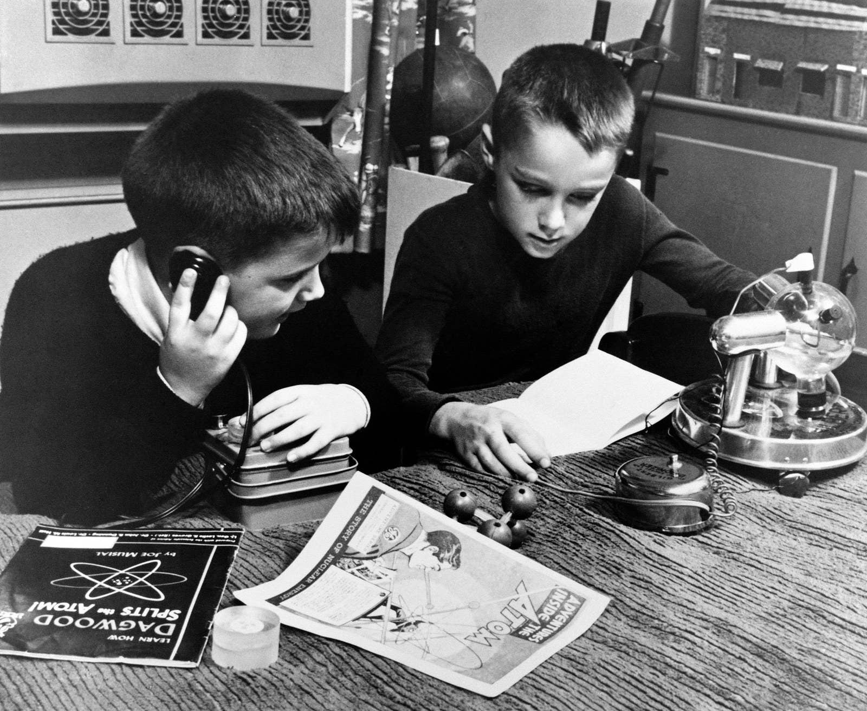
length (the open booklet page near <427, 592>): 0.9 feet.
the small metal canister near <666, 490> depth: 4.0 feet.
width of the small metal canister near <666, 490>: 0.3 feet.
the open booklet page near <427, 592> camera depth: 3.7 feet.
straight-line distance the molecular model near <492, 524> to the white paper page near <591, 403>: 1.0 feet.
